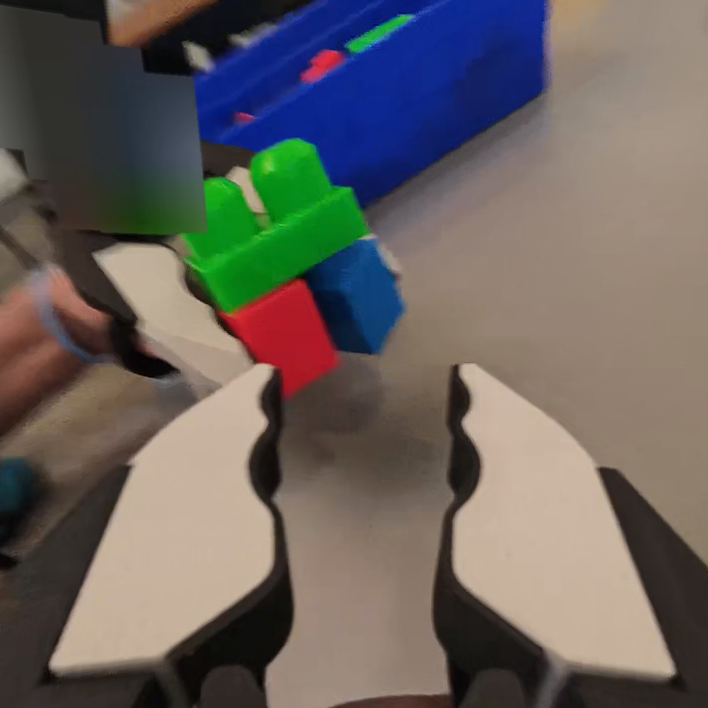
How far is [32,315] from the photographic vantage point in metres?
0.333

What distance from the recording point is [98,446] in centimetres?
167.0

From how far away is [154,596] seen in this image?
0.066 meters

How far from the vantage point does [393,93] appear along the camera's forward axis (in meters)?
0.390

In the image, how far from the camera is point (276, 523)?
78 millimetres

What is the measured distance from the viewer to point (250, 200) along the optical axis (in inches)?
9.49

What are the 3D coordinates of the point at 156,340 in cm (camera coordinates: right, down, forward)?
(-7.4, -0.3, 19.6)

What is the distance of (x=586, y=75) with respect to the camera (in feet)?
1.466

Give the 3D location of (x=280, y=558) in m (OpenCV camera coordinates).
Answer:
(-0.011, 0.030, 0.072)

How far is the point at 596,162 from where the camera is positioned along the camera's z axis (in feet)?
1.165

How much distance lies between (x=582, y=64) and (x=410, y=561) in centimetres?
45.5

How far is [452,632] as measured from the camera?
0.069 meters

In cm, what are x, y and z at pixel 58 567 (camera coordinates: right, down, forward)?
(-4.2, 3.1, 7.1)
